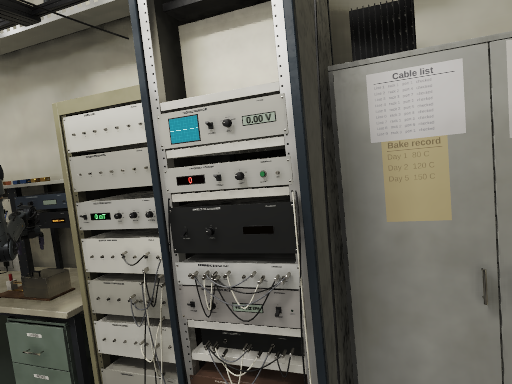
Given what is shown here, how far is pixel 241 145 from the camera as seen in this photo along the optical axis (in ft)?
3.963

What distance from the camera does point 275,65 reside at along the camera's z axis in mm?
1320

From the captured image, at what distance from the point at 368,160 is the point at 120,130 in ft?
3.324

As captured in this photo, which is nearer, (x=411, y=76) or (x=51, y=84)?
(x=411, y=76)

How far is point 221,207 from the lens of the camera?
125.6 centimetres

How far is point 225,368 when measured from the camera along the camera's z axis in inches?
55.81

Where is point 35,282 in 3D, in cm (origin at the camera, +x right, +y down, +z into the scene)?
(-121.1, 49.7, 199.8)

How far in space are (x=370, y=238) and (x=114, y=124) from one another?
44.85 inches

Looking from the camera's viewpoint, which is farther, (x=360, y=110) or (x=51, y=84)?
(x=51, y=84)

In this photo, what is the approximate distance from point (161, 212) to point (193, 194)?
0.148m

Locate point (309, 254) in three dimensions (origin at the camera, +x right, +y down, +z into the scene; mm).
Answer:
(169, 198, 1153)

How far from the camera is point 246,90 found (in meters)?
1.177

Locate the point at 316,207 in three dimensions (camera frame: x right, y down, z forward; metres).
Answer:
(0.202, 0.052, 1.215)

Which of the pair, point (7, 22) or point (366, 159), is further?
point (7, 22)

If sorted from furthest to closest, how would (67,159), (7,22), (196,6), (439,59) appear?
(7,22), (67,159), (196,6), (439,59)

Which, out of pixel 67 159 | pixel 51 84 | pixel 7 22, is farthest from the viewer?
pixel 51 84

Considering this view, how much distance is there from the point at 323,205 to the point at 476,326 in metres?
0.667

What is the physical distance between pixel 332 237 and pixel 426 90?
62.7cm

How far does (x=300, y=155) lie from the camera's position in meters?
1.123

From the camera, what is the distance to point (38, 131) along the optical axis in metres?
2.598

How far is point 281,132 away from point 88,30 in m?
1.851

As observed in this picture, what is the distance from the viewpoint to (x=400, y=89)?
125.3cm

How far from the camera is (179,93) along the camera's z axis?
1.537m
